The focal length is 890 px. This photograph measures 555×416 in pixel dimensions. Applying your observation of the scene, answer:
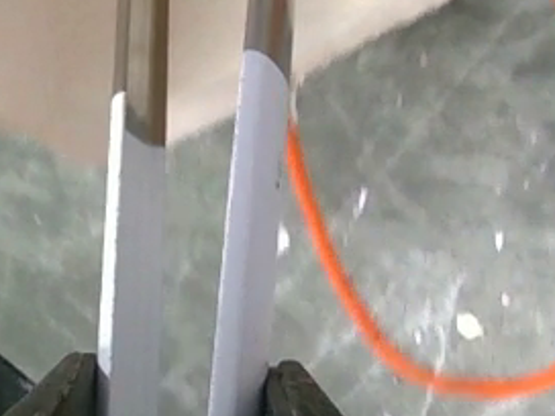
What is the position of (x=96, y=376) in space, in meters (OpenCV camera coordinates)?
(-0.027, 0.025, 0.129)

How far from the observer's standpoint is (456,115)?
0.269 m

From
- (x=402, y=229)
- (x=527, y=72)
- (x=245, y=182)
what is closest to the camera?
(x=245, y=182)

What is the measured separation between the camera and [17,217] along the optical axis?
41.2 cm

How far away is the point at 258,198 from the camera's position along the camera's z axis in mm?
138

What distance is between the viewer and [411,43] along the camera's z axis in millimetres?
275

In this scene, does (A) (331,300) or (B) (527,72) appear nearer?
(B) (527,72)

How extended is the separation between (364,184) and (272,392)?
0.176 meters

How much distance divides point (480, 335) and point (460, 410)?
27 mm

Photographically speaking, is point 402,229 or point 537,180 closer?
point 537,180

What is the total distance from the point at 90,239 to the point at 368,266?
0.141 meters

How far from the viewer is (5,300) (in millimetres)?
428

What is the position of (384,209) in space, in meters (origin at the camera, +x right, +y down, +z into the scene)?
(0.034, 0.001, 0.287)

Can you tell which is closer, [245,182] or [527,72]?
[245,182]

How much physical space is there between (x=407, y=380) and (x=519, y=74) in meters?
0.103

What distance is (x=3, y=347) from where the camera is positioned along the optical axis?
0.434 meters

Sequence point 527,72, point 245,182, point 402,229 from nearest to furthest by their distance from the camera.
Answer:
point 245,182 < point 527,72 < point 402,229

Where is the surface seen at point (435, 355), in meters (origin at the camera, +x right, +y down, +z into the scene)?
(0.050, 0.047, 0.282)

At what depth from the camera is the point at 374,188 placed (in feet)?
0.949

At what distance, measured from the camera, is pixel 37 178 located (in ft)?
1.310

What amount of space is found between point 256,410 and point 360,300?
173 millimetres

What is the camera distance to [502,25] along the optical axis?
25.7cm
